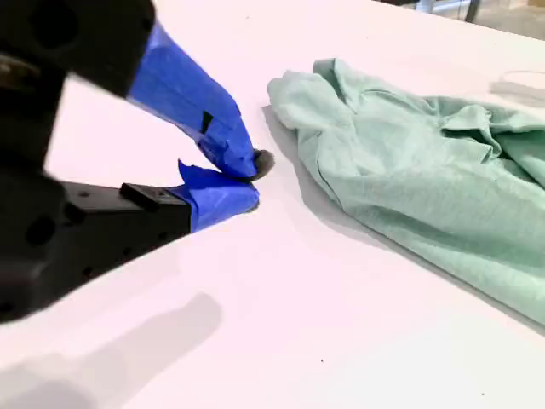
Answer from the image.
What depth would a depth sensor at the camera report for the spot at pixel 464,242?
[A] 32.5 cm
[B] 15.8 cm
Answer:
B
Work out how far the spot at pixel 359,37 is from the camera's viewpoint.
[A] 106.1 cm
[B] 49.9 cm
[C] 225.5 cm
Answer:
B
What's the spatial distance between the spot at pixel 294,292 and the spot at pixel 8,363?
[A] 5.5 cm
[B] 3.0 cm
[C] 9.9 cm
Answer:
C
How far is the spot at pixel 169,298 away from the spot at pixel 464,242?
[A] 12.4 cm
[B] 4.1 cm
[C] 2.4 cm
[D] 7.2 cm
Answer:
A
